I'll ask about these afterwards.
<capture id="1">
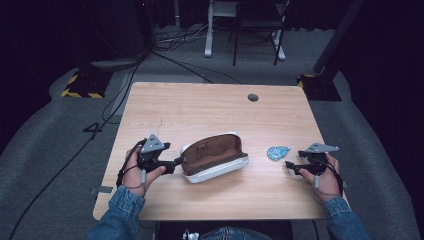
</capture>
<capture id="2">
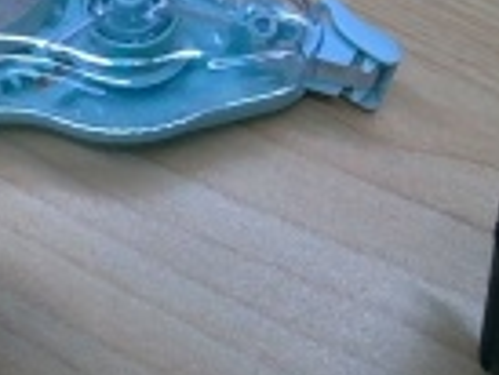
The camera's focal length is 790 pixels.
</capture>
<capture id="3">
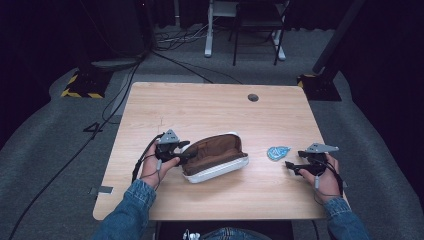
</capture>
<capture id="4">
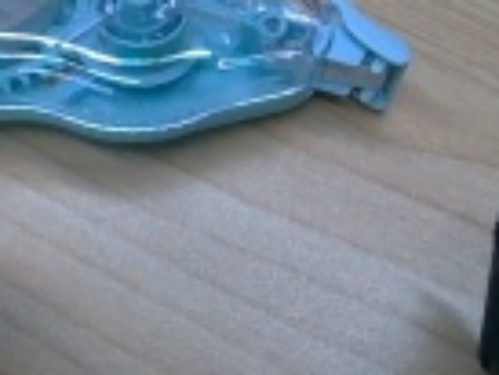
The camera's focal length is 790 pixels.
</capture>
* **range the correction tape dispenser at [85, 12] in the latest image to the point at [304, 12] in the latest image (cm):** 3.3
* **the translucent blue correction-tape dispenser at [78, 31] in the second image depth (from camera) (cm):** 11.5
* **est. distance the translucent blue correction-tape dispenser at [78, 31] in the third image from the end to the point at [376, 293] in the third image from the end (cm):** 5.7
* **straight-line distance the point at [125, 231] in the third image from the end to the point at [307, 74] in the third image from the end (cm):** 3.6
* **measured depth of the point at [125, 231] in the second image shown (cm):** 11.3
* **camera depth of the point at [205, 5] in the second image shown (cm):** 12.0
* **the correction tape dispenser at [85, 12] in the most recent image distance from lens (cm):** 11.6
